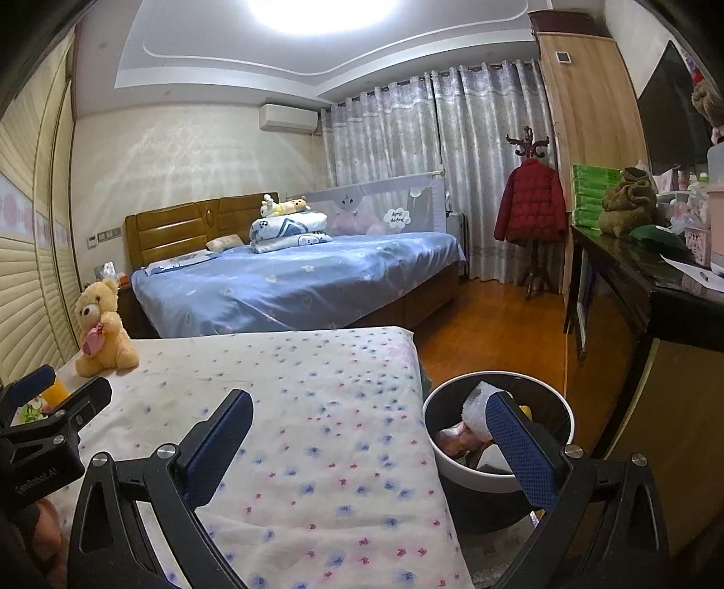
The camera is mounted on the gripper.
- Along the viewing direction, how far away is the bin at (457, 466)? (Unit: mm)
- About 235 mm.
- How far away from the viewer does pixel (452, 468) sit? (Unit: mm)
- Estimated at 239 mm.
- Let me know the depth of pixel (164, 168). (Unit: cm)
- It's about 186.4 cm away.
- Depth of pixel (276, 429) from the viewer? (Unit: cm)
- That's 29.0 cm.
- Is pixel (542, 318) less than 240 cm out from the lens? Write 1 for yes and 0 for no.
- 1
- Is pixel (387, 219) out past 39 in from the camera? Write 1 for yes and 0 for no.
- 1
